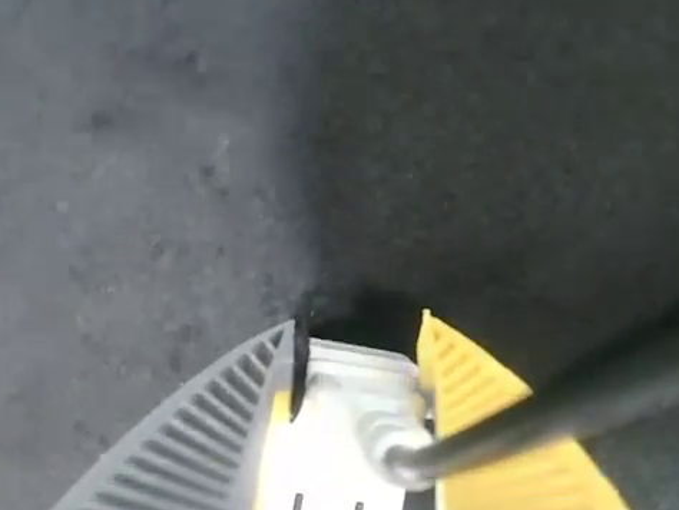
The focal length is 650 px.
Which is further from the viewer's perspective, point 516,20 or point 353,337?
point 353,337

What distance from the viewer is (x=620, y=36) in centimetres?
10.1

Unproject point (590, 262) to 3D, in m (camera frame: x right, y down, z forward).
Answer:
(0.049, 0.002, 0.126)

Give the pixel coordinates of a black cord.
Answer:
[623,384]

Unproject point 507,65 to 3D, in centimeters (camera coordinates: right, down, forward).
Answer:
(2.7, -3.1, 10.5)

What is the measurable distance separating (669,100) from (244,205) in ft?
0.250

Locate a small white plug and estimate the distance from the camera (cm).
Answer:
[345,406], 11.4 cm

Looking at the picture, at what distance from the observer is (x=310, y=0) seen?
101mm

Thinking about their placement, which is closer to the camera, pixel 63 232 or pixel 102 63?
pixel 102 63

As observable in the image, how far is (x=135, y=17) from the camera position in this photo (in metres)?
0.105

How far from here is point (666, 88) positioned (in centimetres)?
10.6

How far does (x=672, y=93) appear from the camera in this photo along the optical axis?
0.348ft

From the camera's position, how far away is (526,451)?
0.093 meters

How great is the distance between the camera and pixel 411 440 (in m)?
0.105

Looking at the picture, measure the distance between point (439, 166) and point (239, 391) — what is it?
5.2 cm

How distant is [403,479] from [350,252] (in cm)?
4.6

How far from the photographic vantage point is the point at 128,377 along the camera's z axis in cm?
15.2

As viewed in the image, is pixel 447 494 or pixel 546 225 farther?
pixel 546 225

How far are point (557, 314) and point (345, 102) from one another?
0.205ft
